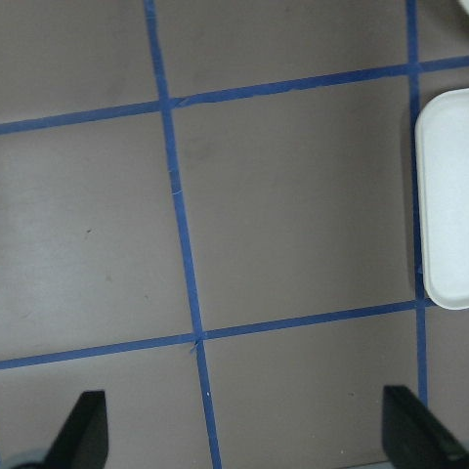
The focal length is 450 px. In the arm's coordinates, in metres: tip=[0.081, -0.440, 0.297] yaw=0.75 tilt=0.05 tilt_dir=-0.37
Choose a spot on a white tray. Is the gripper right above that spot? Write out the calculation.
White tray: at (467, 127)
Spot straight below the gripper: (213, 243)
Gap right in the picture ≈ 0.251 m
Gap up in the picture ≈ 0.109 m
Picture right, in the arm's axes = (cos(yaw), sin(yaw)) = (cos(0.75), sin(0.75)) = (0.732, 0.682)
Picture up, in the arm's axes = (-sin(yaw), cos(yaw)) = (-0.682, 0.732)
Move = gap right × picture right + gap up × picture up = 0.251 × (0.732, 0.682) + 0.109 × (-0.682, 0.732) = (0.109, 0.251) m
New position = tip + move = (0.081, -0.440) + (0.109, 0.251) = (0.190, -0.189) m
Distance to move = √(0.109² + 0.251²) = 0.274 m
Lined up (within 0.02 m)? 0.274 ≥ 0.02, so no
